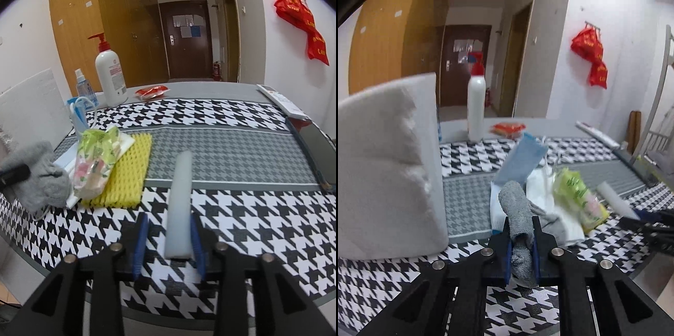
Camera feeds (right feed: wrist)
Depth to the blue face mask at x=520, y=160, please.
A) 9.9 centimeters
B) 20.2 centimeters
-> B
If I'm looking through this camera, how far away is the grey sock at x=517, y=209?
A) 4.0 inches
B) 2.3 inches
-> A
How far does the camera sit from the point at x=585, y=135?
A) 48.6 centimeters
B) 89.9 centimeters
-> A
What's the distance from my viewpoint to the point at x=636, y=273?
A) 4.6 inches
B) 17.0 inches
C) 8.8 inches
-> A
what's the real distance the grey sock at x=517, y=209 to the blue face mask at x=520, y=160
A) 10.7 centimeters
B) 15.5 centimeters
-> A
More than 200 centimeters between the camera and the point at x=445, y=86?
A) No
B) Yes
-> B
